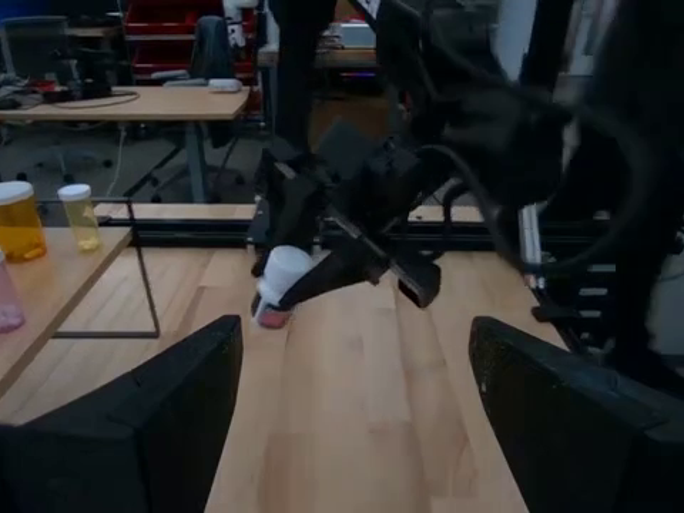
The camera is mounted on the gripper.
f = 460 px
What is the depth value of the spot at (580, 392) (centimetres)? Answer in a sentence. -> The spot at (580, 392) has a depth from the camera of 7.1 centimeters.
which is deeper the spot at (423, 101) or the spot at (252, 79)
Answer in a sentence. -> Of the two, the spot at (423, 101) and the spot at (252, 79), the farther is the spot at (252, 79).
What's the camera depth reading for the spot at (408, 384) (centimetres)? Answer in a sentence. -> The distance from the camera to the spot at (408, 384) comes out to 50.6 centimeters.
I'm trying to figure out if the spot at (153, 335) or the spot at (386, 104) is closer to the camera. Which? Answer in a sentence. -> Looking at the spot at (153, 335) and the spot at (386, 104), what sits nearer the lens is the spot at (153, 335).
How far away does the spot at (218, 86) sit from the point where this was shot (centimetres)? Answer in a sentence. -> Judging by eye, the spot at (218, 86) is 254.6 centimeters from the camera.
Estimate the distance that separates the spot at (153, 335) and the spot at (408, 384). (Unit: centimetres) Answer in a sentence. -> Going straight from the spot at (153, 335) to the spot at (408, 384) covers 31.5 centimeters.
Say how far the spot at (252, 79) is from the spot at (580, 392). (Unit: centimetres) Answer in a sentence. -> Measured point to point, the spot at (252, 79) and the spot at (580, 392) are 295.3 centimeters apart.
